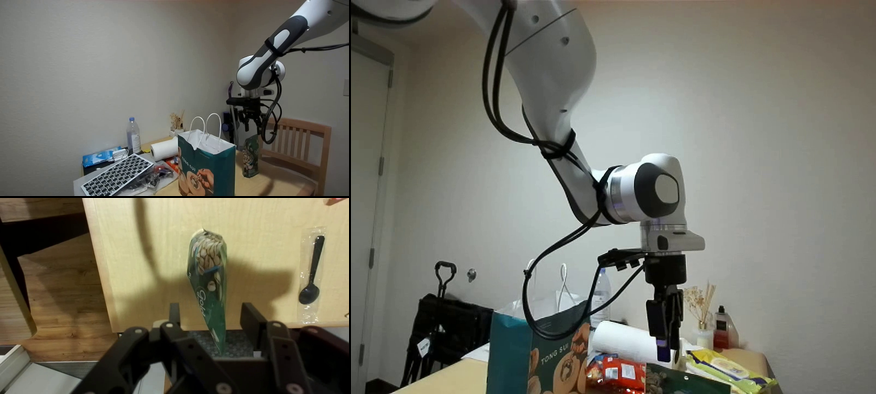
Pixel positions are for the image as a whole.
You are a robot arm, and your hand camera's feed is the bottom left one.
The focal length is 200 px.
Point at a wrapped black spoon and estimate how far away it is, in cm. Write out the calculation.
Pixel: (311, 282)
Opposite edges: (300, 274), (321, 275)
Size in the image = sqrt((321 - 300)^2 + (275 - 274)^2) = 21 px
Actual size ≈ 4.2 cm
Distance from the camera = focal length * actual size / size in the image = 200 * 4.2 / 21 = 40.0 cm
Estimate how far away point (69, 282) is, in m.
1.255
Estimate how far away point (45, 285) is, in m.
1.264
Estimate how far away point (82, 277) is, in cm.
123.9
